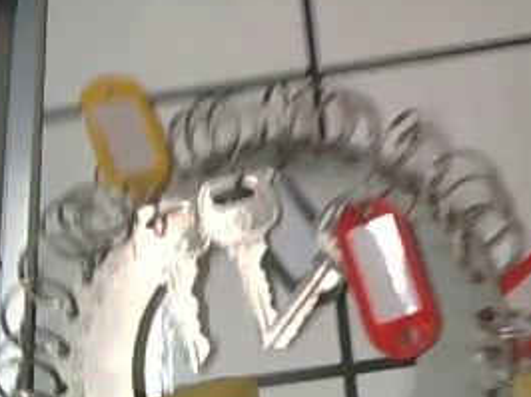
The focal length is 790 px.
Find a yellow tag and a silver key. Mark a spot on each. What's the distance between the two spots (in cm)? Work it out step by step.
Yellow tag: at (122, 126), depth ~ 27.3 cm
Silver key: at (238, 206), depth ~ 25.8 cm
Difference in the image plane ~ 5.0 cm
Depth difference = 27.3 - 25.8 = 1.5 cm
Total distance = sqrt(difference in the image plane**2 + depth difference**2) = sqrt(5.0**2 + 1.5**2) = 5.2 cm
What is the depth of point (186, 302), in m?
0.248
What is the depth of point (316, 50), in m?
0.278
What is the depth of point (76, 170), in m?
0.269
